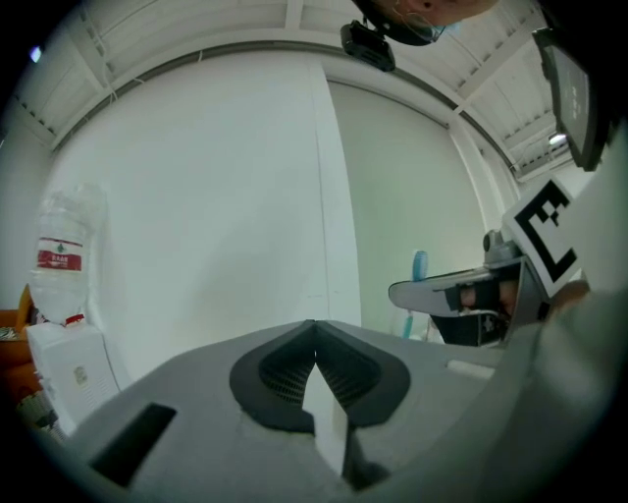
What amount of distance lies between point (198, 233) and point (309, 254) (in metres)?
0.319

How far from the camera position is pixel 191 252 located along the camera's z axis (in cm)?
34.1

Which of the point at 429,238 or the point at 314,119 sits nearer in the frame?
the point at 314,119

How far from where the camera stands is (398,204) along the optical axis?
0.690 meters

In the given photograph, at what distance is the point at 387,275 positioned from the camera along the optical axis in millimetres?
609

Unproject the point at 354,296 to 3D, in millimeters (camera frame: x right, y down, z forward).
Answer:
(115, 132, 402)

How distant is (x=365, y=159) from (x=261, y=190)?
0.608m

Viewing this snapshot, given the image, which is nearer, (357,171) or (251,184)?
(251,184)

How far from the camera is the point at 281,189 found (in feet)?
1.345

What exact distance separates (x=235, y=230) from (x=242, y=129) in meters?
0.395

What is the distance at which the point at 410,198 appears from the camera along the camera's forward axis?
0.716 metres

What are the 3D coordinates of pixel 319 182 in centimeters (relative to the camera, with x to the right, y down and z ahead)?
(1.6, -21.0, 43.6)

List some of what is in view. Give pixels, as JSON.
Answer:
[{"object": "plastic bottle", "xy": [63, 256]}]

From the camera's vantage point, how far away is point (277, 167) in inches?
16.48

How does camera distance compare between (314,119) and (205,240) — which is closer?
(205,240)

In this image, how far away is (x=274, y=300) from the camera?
0.363 metres

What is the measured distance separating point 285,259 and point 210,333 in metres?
0.291

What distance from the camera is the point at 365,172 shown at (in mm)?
683
